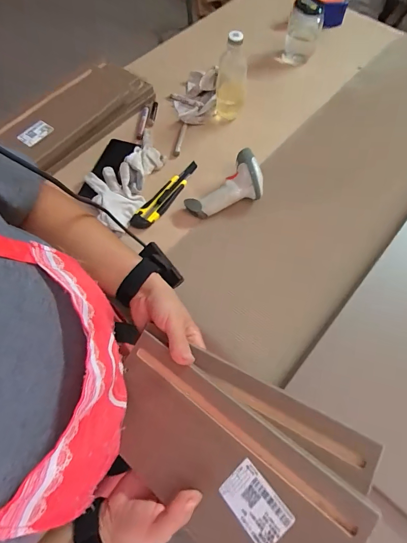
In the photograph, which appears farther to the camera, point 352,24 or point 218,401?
point 352,24

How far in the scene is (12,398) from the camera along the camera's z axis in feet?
0.78

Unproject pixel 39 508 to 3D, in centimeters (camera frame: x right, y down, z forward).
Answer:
(-11.9, 17.3, 24.7)

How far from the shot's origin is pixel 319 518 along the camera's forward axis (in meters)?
0.26

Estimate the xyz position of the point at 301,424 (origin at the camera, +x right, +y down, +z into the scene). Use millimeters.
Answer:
(94, 147, 307)

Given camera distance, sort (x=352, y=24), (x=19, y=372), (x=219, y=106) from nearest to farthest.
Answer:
1. (x=19, y=372)
2. (x=219, y=106)
3. (x=352, y=24)

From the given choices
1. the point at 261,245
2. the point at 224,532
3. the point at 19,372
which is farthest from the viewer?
the point at 261,245

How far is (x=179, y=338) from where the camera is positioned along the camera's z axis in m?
0.36

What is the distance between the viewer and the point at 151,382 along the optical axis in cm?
36.9

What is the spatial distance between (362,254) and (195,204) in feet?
1.06

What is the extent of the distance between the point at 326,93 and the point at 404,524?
2.872ft

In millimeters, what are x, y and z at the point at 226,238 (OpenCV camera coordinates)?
(49, -67, 648)

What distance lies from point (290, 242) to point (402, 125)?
0.39 m

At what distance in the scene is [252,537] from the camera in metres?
0.28

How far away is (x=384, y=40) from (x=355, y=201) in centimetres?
53.9

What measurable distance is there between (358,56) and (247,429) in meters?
0.95

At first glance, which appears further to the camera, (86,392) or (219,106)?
(219,106)

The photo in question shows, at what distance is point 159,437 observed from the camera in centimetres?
34.5

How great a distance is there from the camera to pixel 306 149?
725 millimetres

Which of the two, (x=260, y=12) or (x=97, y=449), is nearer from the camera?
(x=97, y=449)

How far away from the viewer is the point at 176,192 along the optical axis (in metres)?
0.65

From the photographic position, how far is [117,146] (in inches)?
27.79

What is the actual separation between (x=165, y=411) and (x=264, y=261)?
1.211 ft
